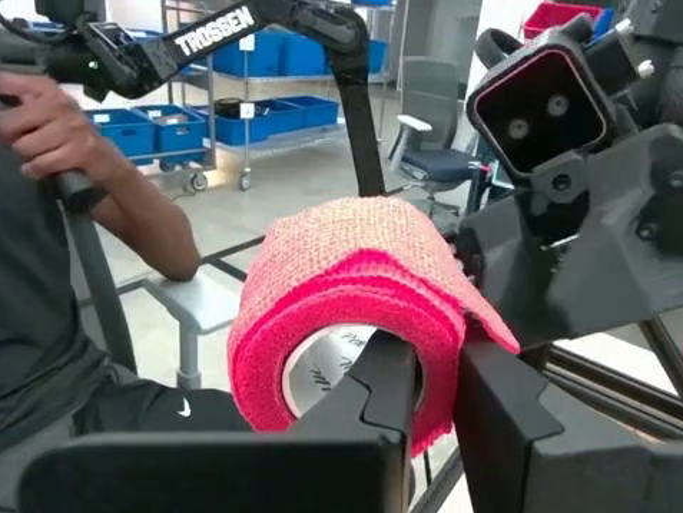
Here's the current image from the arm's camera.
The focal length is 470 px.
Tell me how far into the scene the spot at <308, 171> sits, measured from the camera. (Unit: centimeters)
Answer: 406.4 centimeters
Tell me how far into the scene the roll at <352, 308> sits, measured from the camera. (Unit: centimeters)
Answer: 8.9 centimeters
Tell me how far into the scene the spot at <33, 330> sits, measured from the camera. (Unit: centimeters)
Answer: 56.5 centimeters
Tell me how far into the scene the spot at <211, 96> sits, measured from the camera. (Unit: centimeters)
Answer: 319.1 centimeters
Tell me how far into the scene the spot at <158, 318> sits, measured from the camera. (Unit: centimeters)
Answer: 207.1 centimeters
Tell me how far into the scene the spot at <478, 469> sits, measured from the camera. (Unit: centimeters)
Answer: 7.8 centimeters
